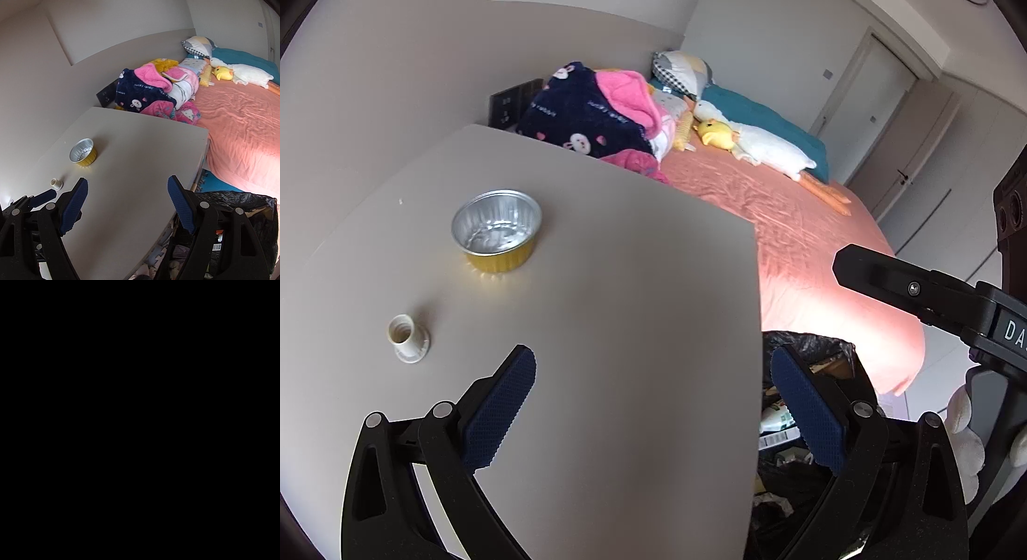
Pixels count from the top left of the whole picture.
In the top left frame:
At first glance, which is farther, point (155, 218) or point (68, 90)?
point (68, 90)

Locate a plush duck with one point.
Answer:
(242, 74)

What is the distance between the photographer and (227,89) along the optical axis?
89.8 cm

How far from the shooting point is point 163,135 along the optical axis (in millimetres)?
348

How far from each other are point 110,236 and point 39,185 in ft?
1.015

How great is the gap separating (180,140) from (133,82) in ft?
1.179

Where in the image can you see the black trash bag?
(257, 207)

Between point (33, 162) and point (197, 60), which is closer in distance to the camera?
point (33, 162)

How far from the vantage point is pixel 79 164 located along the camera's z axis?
0.341 m

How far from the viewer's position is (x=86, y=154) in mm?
363

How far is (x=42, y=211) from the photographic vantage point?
5.8 centimetres

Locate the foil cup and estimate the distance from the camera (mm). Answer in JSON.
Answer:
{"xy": [83, 152], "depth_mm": 368}

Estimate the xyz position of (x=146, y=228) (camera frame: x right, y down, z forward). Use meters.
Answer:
(0.015, 0.162, 0.204)

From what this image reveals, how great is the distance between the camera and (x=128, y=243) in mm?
190

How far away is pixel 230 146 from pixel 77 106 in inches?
31.79

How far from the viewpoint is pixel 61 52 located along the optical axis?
363mm

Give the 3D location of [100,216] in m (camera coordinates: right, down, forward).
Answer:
(-0.080, 0.161, 0.236)

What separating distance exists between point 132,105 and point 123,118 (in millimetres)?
149

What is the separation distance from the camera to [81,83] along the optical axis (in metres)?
0.493

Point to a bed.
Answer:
(257, 120)

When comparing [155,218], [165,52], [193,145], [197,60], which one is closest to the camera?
[155,218]
